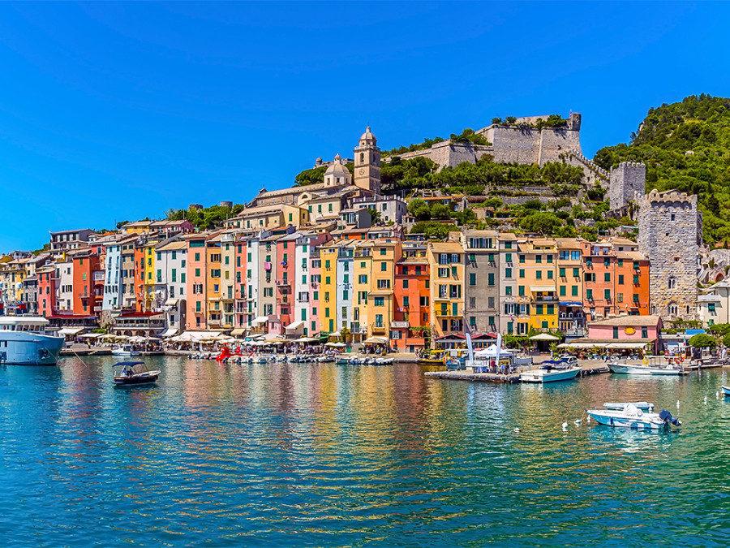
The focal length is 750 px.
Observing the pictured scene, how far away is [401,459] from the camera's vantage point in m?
27.2

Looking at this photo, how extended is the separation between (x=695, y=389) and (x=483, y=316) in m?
26.5

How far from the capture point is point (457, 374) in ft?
177

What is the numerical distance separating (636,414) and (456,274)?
38133 mm

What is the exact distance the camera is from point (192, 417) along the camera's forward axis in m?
36.5

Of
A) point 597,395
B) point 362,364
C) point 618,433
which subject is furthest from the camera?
point 362,364

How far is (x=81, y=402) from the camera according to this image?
42.5 meters

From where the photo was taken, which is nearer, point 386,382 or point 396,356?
point 386,382

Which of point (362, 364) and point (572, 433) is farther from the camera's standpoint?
point (362, 364)

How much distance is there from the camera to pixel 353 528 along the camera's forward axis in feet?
65.2

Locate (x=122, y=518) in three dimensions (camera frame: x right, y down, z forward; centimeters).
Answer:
(-678, 684, 2089)

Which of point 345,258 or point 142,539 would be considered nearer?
point 142,539

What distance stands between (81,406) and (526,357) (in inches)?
1358

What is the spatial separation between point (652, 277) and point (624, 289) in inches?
217

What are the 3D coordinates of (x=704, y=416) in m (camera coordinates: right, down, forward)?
(16.59, 6.94, 36.44)

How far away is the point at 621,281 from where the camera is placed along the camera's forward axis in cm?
7362

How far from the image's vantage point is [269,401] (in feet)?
137

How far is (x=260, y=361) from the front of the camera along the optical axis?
6806cm

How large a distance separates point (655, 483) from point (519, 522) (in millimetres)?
6537

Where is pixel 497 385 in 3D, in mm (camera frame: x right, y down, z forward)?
(9000, 7541, 50594)

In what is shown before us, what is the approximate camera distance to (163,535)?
19.5 meters

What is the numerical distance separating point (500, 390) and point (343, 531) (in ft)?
96.4

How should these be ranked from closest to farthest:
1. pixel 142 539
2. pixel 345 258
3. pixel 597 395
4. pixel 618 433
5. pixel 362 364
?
pixel 142 539
pixel 618 433
pixel 597 395
pixel 362 364
pixel 345 258
